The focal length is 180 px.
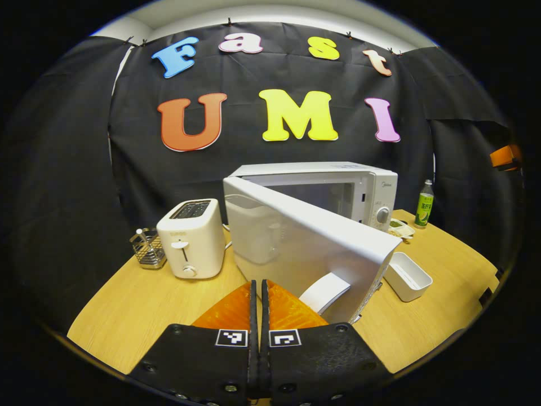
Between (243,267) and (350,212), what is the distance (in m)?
0.304

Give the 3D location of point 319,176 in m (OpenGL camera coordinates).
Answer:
(0.106, 0.066, -0.376)

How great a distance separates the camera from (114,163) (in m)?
0.574

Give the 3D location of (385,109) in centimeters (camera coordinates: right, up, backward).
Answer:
(64.4, 58.8, -71.9)

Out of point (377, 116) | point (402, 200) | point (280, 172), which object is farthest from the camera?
point (402, 200)

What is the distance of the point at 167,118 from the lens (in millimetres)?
616

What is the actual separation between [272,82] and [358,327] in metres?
1.021

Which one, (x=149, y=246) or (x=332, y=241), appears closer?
(x=332, y=241)

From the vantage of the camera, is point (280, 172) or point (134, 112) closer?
point (280, 172)

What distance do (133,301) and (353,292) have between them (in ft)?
1.384

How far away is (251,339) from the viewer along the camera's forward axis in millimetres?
62

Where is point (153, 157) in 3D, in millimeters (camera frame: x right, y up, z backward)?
(-507, 230, -639)

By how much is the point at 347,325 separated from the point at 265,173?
13.22 inches

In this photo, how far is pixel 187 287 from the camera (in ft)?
1.093

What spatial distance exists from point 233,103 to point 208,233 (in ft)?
2.160

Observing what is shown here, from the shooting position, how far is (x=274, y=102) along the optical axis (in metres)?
0.710

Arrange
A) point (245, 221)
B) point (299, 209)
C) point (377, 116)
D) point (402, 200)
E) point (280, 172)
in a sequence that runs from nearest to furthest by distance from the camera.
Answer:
point (299, 209) → point (245, 221) → point (280, 172) → point (377, 116) → point (402, 200)

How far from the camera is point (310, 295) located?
0.115 m

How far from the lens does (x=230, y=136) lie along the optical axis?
0.710 m

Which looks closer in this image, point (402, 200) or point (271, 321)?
point (271, 321)

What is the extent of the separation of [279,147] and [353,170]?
17.79 inches

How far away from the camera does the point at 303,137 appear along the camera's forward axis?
2.514 ft

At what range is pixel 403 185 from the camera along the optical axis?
0.813m
